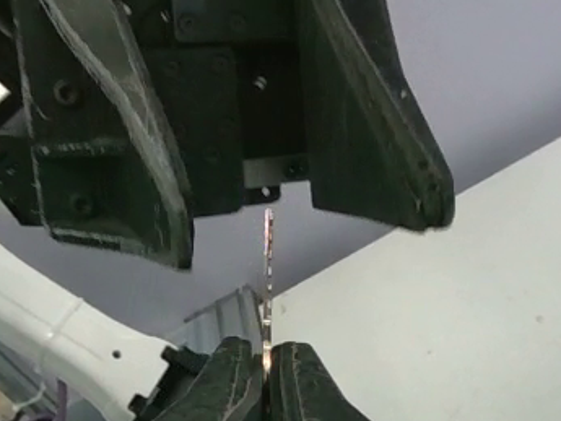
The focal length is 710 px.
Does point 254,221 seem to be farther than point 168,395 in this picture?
Yes

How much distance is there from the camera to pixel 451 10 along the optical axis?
0.74 m

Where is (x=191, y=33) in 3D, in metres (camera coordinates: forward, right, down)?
(0.212, -0.026, -0.052)

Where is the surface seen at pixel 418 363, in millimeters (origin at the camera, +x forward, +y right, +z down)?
(621, 123, 137)

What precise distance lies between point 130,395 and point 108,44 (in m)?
0.39

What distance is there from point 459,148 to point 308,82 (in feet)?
2.09

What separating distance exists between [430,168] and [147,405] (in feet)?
1.33

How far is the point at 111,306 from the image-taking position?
0.84m

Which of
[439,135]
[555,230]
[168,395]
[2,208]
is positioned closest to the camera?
[2,208]

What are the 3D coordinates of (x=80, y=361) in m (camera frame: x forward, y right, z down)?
(0.509, -0.146, 0.111)

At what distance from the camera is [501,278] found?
2.145ft

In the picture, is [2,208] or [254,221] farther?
[254,221]

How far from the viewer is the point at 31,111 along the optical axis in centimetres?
19.1

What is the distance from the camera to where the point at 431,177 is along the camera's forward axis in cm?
15.5

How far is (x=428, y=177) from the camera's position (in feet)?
0.51

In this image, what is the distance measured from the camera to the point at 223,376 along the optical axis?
119 millimetres

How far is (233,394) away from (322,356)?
0.60 m

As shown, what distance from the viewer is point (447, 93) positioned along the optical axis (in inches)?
30.84

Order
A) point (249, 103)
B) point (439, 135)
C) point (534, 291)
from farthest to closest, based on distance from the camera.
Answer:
point (439, 135) → point (534, 291) → point (249, 103)

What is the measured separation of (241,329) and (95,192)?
61.8cm

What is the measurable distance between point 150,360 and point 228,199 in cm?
33.9

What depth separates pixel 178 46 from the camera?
0.21 m

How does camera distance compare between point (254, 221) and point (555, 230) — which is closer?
point (555, 230)
